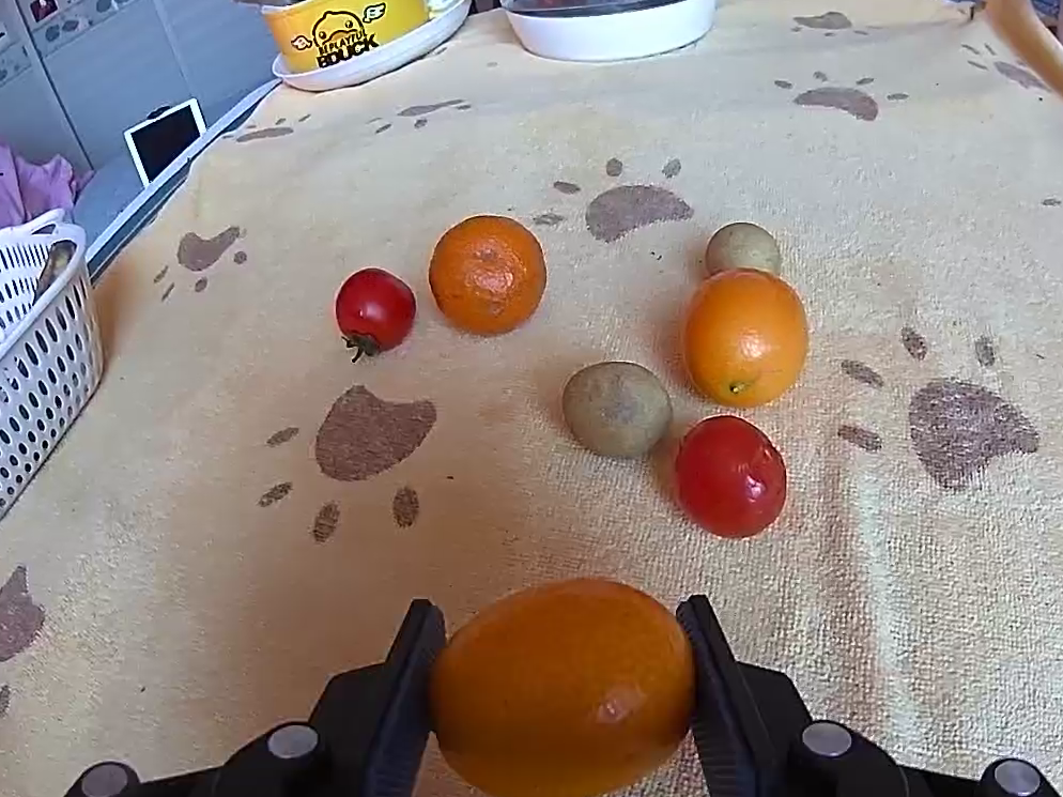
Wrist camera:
Does a 2 cm opening suffice to grasp the smaller tangerine at pixel (490, 264) across its width? True or false?
Answer: False
How wide is the small red tomato at pixel (727, 462), so I know how far to open the claw?
Answer: ~3.0 cm
The kiwi at pixel (615, 404) — how wide is it in reality?
Answer: ~2.9 cm
